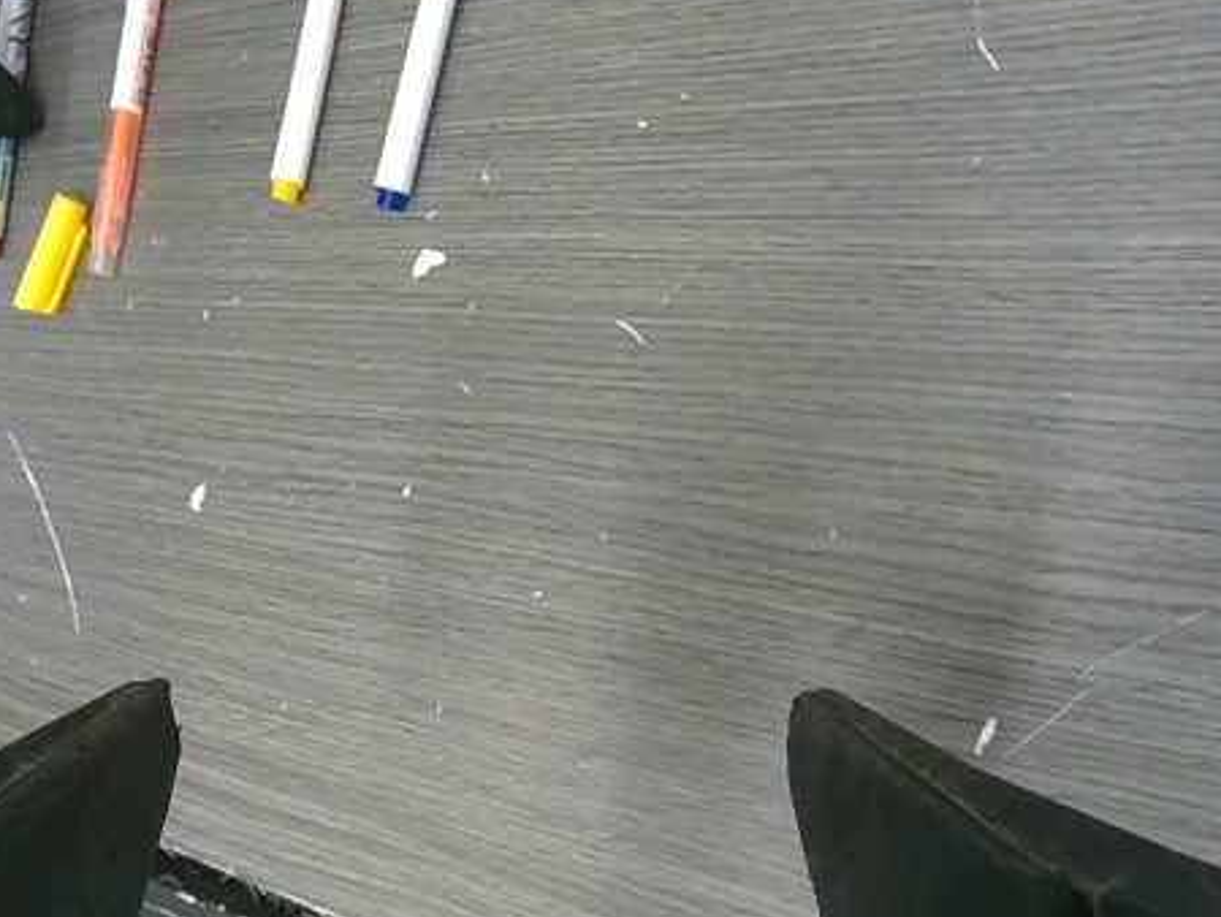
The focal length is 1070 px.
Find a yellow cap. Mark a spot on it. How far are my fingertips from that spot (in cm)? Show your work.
Where the fingertips would meet: pixel (477, 709), depth ≈ 14.9 cm
Yellow cap: pixel (63, 231), depth ≈ 35.3 cm
Ahead = object depth − fingertip depth = 35.3 − 14.9 = 20.4 cm
Right of the fingertips ≈ -14.1 cm
Down from the fingertips ≈ -13.5 cm
Distance = √(ahead² + right² + down²) = √(20.4² + (-14.1)² + (-13.5)²) = 28.2 cm
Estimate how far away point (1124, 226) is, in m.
0.21
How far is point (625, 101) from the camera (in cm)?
26.3
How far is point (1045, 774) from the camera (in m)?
0.22
